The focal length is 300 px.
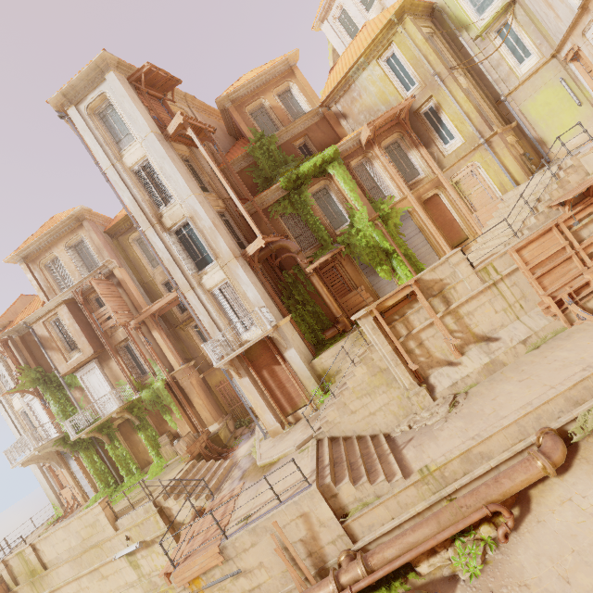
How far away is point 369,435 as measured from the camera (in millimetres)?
11750

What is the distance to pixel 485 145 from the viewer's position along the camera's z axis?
50.8ft

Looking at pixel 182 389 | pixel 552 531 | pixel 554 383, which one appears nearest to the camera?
pixel 552 531

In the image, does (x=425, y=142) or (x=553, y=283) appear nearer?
(x=553, y=283)

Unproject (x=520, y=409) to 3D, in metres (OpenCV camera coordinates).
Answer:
(6.56, 3.30, 8.70)

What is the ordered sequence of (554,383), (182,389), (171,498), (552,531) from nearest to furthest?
(552,531) < (554,383) < (171,498) < (182,389)

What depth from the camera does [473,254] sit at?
14.9 meters

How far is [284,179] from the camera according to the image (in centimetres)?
1655

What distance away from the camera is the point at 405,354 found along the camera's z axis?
1130cm

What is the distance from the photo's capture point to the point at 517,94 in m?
16.5

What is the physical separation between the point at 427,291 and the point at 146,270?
1855 centimetres

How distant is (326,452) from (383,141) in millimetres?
16801

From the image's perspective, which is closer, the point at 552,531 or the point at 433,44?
the point at 552,531

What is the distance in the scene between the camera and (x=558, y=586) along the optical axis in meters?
6.15

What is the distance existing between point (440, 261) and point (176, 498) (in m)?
15.1

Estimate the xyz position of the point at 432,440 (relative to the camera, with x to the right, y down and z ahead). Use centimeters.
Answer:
(450, 478, 984)

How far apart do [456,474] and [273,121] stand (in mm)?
21505

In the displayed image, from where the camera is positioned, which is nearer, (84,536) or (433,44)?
(84,536)

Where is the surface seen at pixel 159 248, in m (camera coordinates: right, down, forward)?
(-6.99, -2.44, 15.16)

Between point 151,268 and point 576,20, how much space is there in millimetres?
25553

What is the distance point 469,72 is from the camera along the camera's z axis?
56.4 ft

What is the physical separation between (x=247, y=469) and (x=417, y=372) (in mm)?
8582

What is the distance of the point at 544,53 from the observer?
15.4 metres
